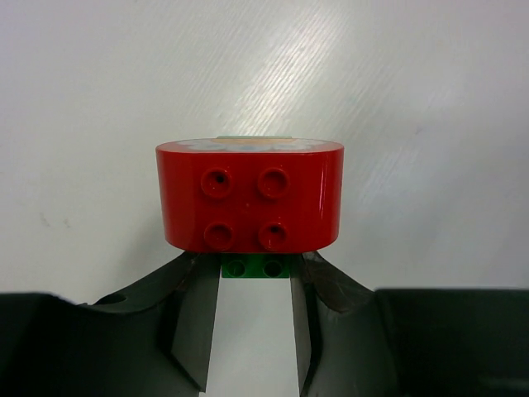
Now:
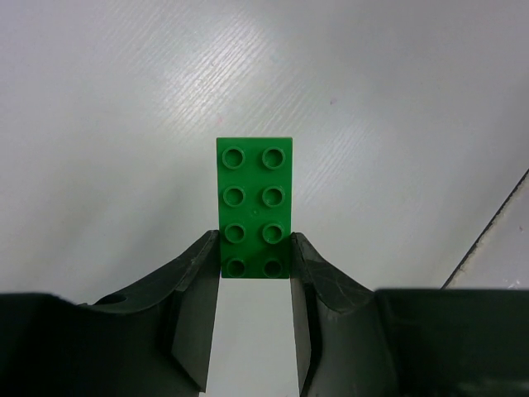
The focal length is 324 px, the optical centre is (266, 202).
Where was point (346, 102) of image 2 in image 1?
[434, 129]
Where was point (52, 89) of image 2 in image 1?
[150, 167]
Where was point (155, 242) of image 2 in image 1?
[253, 299]
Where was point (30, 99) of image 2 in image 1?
[134, 179]
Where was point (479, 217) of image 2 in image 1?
out of view
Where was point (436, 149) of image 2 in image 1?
out of view
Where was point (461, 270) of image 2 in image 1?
out of view
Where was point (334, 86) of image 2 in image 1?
[418, 115]
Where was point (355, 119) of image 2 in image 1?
[446, 146]
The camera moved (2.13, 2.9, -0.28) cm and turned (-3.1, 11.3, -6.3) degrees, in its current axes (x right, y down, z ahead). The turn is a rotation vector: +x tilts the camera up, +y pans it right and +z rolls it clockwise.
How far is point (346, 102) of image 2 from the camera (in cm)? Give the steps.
Match in image 1: (434, 129)
Lens distortion: small
With the camera's turn undone = (434, 129) rotated by (3.1, -11.3, 6.3) degrees = (368, 131)
Parallax in y = 131 − 102 = 29 px
Pixels from centre = 131 − 202 = -71 px
Depth = (focal length × move down − pixels from centre × move ahead) ÷ parallax = (324 × 2.9 − (-71) × (-0.28)) ÷ 29 = (939.6 − 19.88) ÷ 29 = 919.72 ÷ 29 = 31.7 cm
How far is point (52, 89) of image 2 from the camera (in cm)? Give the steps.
Match in image 1: (150, 167)
Lens distortion: small
With the camera's turn undone = (150, 167) rotated by (3.1, -11.3, 6.3) degrees = (76, 127)
Parallax in y = 127 − 89 = 38 px
Pixels from centre = 127 − 202 = -75 px
Depth = (focal length × move down − pixels from centre × move ahead) ÷ parallax = (324 × 2.9 − (-75) × (-0.28)) ÷ 38 = (939.6 − 21) ÷ 38 = 918.6 ÷ 38 = 24.2 cm
